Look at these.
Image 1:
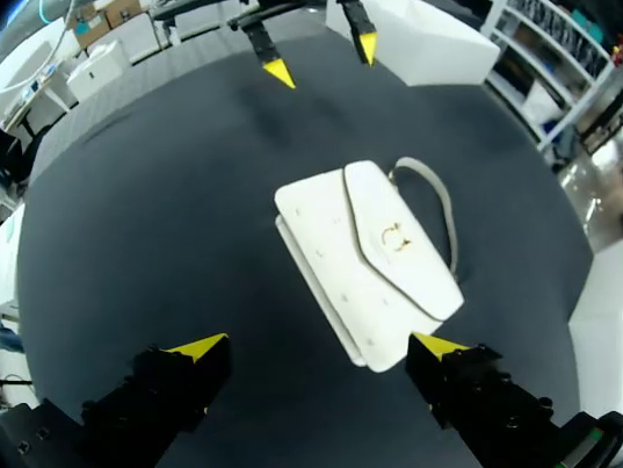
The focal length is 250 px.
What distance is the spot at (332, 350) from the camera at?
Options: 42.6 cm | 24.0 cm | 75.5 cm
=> 24.0 cm
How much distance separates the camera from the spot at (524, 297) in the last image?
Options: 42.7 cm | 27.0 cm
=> 27.0 cm
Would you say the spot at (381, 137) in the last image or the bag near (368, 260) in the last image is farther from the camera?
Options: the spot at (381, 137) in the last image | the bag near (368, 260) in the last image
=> the spot at (381, 137) in the last image
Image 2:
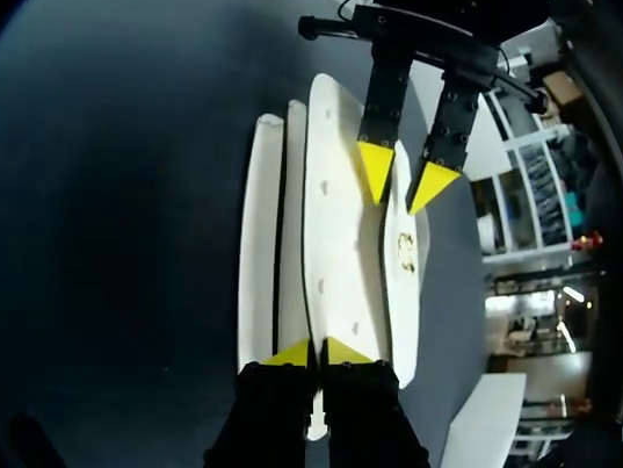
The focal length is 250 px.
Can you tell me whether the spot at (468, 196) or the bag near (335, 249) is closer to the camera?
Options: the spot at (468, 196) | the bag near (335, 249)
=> the bag near (335, 249)
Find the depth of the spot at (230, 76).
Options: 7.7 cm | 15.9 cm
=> 15.9 cm
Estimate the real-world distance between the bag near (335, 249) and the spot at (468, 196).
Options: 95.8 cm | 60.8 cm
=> 60.8 cm
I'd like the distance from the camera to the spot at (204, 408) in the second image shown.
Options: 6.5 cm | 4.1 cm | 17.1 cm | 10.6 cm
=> 10.6 cm
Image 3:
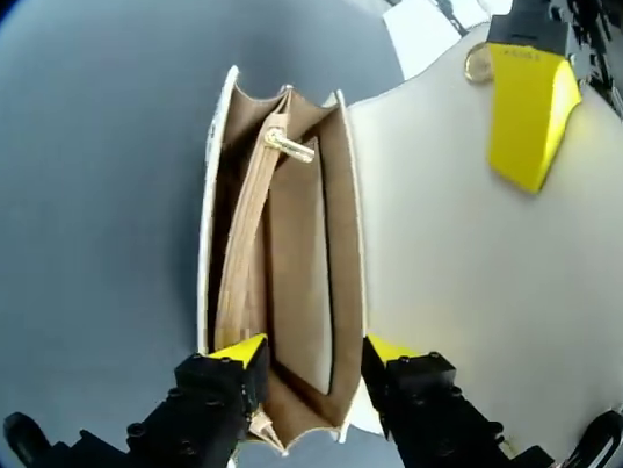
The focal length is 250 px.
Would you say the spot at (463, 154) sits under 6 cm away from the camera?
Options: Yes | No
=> No
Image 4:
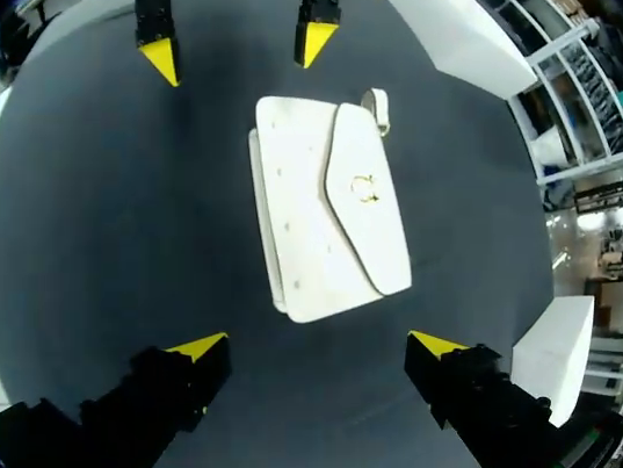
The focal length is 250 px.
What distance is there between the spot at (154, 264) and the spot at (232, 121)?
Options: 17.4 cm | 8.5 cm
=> 17.4 cm
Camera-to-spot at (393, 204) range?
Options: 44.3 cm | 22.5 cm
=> 22.5 cm
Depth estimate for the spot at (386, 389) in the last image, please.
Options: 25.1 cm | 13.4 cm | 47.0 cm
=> 25.1 cm
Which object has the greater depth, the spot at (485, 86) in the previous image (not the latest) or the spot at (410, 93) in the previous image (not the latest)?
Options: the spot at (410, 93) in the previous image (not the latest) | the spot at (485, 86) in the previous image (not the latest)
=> the spot at (410, 93) in the previous image (not the latest)
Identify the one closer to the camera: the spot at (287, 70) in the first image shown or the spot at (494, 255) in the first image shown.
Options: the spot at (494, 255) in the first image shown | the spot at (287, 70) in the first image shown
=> the spot at (287, 70) in the first image shown
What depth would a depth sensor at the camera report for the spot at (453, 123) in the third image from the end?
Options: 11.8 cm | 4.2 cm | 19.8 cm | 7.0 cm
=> 11.8 cm
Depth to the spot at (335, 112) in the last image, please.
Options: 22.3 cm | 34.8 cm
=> 22.3 cm
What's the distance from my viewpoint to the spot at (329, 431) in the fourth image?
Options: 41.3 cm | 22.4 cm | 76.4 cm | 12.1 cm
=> 22.4 cm
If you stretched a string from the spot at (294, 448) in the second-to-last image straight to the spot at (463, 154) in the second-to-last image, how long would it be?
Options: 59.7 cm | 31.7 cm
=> 31.7 cm
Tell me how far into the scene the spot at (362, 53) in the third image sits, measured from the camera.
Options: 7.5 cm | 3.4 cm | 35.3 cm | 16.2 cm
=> 35.3 cm
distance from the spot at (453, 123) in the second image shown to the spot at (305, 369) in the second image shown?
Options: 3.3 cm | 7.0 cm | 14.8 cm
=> 14.8 cm
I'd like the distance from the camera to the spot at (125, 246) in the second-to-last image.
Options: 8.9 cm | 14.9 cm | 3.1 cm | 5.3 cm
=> 14.9 cm
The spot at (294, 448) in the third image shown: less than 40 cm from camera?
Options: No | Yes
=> Yes
